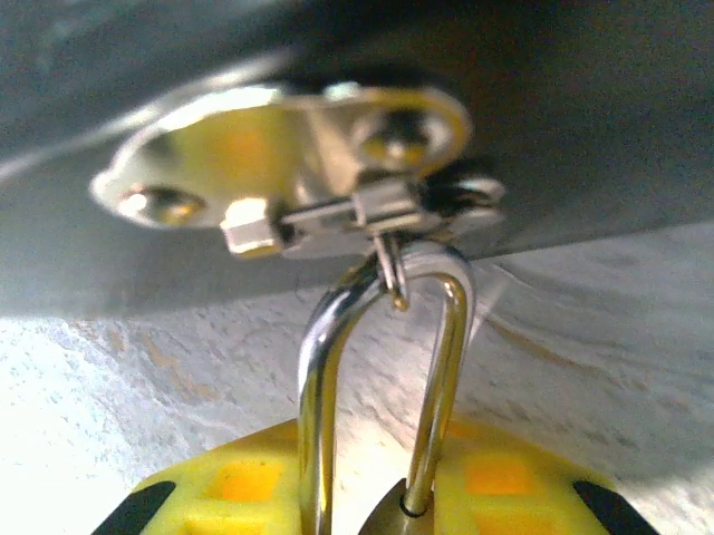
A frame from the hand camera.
1. Is the camera more than 7 cm away from the point at (539, 371)?
yes
2. Estimate how far from the lens the point at (234, 297) is. Round it.
Roughly 11 cm from the viewpoint.
3. The point at (418, 329) farther than the point at (509, 444) by? Round it.
Just about 3 cm.
4. The point at (509, 444) and the point at (666, 488): distance? Round it.
It comes to 3 cm.
5. Work out how far the point at (529, 268) is from the camera's viewpoint. Round it.
Around 9 cm.
6. Can you see whether the point at (666, 488) or the point at (46, 451) is farther from the camera?
The point at (46, 451), I'd say.
